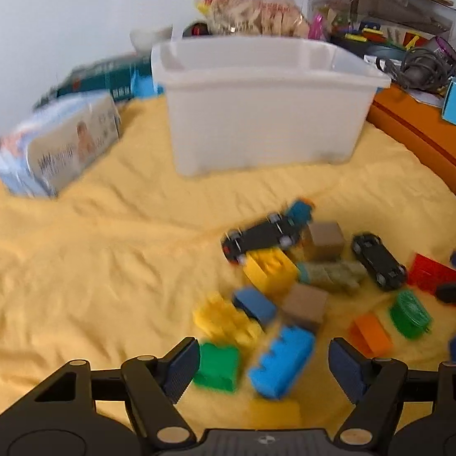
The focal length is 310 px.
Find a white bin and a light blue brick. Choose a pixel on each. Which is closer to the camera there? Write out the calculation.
White bin: at (264, 104), depth ≈ 29.5 cm
Light blue brick: at (283, 365), depth ≈ 19.2 cm
Comparison: 19.2 < 29.5
Closer to the camera: light blue brick
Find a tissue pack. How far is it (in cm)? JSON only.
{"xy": [57, 145], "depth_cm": 28.4}
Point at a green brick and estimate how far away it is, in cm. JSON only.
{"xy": [219, 367], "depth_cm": 18.3}
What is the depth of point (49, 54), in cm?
46.8
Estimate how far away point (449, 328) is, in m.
0.24
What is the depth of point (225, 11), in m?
0.49
